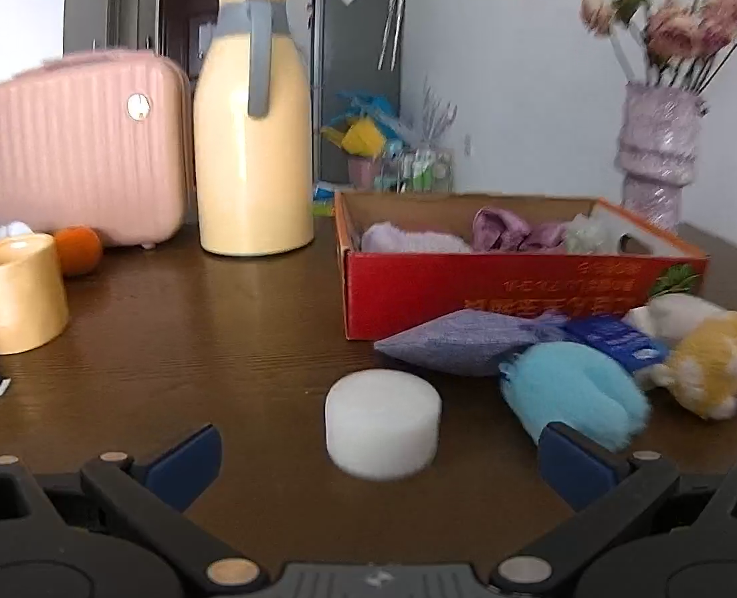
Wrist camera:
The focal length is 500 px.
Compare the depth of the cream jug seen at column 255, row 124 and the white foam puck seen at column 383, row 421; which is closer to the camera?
The nearer one is the white foam puck.
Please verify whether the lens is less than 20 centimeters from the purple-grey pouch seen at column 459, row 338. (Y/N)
N
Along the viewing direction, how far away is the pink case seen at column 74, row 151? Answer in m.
Somewhere near 0.50 meters.
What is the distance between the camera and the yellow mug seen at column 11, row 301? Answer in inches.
Somewhere near 13 inches.
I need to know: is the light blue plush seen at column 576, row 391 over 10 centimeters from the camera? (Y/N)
Y
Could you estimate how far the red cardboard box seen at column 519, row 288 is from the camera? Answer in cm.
That's 37 centimeters.
